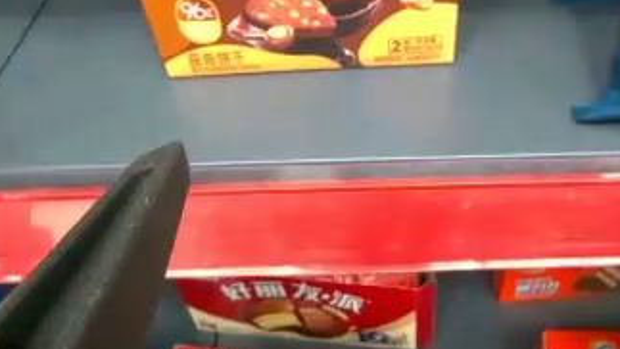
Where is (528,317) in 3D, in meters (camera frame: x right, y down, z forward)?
(0.223, 0.146, 0.617)

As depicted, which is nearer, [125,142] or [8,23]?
[125,142]

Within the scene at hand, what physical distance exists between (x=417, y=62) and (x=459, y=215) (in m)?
0.080

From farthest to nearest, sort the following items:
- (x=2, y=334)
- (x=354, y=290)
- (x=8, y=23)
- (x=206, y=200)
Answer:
(x=354, y=290)
(x=8, y=23)
(x=206, y=200)
(x=2, y=334)

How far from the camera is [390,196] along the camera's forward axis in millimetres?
253

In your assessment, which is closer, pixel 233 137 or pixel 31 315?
pixel 31 315

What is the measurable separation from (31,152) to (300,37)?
122 mm

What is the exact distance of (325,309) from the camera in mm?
596

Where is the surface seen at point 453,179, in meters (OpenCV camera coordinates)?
(0.059, 0.002, 0.251)

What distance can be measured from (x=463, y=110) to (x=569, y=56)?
2.55 inches

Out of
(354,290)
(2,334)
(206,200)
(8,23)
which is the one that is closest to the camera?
(2,334)

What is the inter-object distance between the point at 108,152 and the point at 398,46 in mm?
132

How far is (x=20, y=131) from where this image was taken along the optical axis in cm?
28.7

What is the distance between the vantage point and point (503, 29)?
0.305 metres

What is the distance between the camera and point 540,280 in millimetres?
604

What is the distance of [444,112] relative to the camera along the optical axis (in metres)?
0.269

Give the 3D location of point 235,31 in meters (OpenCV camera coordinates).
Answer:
(-0.031, -0.062, 0.281)

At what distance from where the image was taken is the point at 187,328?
26.50 inches

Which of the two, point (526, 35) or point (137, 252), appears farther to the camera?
point (526, 35)

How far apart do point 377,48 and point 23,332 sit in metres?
0.227

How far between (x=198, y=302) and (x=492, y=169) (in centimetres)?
45.0

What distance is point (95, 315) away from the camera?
0.277ft

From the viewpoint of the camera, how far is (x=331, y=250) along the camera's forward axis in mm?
263
